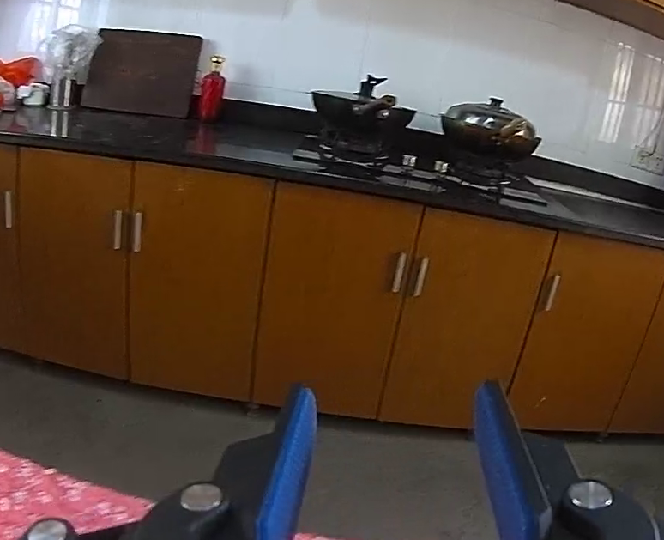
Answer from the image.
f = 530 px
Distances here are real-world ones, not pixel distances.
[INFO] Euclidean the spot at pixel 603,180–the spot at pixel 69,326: 6.5 ft
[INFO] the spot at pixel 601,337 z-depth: 4.8 ft
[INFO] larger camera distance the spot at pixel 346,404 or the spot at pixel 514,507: the spot at pixel 346,404
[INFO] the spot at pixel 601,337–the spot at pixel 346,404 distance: 2.7 ft
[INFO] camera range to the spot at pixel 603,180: 6.0 ft
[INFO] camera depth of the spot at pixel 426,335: 4.8 ft
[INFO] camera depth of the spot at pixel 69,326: 4.8 ft
